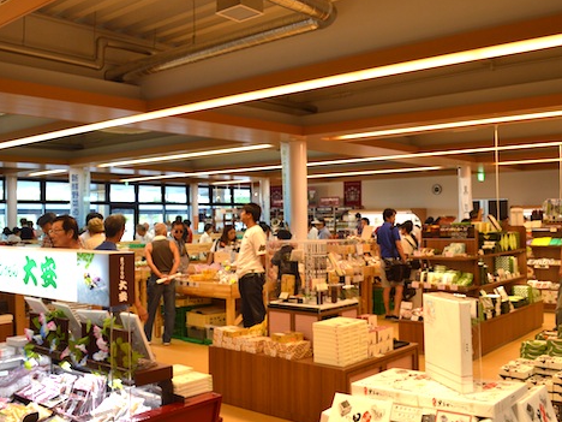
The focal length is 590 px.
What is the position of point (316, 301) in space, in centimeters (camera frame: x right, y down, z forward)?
(34, 88, 576)

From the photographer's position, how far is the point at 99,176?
18.6 m

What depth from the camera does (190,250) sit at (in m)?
12.0

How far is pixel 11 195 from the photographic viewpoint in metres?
17.1

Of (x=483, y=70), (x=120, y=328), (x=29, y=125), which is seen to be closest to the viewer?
(x=120, y=328)

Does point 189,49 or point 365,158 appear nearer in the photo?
point 189,49

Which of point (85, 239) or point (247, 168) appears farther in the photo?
point (247, 168)

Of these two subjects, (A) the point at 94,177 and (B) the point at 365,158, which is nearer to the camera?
(B) the point at 365,158

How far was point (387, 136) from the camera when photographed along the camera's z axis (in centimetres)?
1059

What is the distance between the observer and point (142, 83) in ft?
25.3

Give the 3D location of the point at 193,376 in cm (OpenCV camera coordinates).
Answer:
(-51, 98, 350)

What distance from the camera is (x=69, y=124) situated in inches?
363

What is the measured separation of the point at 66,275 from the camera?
314 centimetres

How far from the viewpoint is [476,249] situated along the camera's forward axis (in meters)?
8.23

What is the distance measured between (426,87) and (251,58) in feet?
9.99

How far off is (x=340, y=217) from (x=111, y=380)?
18913 mm

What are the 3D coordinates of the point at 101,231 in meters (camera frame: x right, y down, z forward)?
(-2.04, 0.23, 6.71)

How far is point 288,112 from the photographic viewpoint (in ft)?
31.1

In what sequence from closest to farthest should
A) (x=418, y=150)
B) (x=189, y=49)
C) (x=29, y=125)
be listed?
(x=189, y=49) < (x=29, y=125) < (x=418, y=150)

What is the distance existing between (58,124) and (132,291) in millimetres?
6867

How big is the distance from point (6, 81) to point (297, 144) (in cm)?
490

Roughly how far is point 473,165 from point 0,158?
450 inches

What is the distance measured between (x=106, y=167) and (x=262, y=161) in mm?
4123
